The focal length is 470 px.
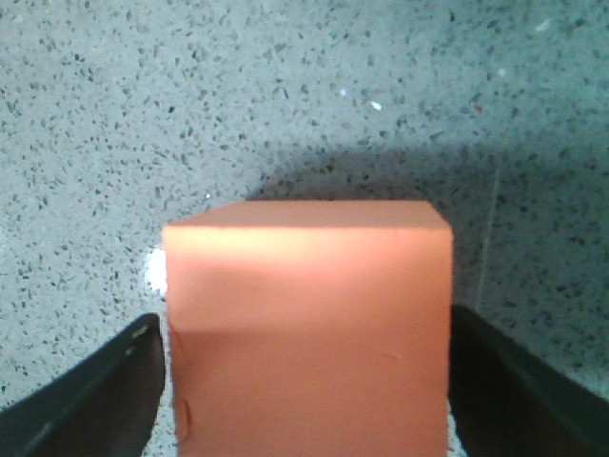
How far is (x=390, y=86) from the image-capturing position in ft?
0.483

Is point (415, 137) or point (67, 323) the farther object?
point (67, 323)

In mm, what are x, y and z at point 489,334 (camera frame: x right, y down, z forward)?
(39, 24, 98)

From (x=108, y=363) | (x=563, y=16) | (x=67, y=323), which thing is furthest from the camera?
(x=67, y=323)

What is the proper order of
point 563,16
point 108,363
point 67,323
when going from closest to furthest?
1. point 108,363
2. point 563,16
3. point 67,323

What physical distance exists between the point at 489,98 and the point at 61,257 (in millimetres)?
158

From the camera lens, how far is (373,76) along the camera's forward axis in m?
0.148

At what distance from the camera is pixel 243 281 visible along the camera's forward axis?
0.329ft

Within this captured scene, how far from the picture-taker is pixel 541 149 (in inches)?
5.59

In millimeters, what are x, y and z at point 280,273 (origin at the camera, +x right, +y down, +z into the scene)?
(-4, 12, 99)

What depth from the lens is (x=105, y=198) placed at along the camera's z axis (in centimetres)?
16.9

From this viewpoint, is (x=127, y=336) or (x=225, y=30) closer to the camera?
(x=127, y=336)

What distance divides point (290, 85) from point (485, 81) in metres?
0.060

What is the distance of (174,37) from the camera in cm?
15.8

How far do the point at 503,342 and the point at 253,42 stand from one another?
115 mm

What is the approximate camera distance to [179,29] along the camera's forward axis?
6.19 inches

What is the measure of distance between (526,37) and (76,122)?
0.492 ft

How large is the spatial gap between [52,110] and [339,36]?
10.4 centimetres

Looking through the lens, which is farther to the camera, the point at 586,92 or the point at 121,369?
the point at 586,92

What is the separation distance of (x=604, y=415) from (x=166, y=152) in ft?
0.462

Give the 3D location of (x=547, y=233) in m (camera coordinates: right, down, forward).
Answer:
(0.075, 0.005, 0.144)

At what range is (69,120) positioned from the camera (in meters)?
0.168

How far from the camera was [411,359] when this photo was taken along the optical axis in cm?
9.6
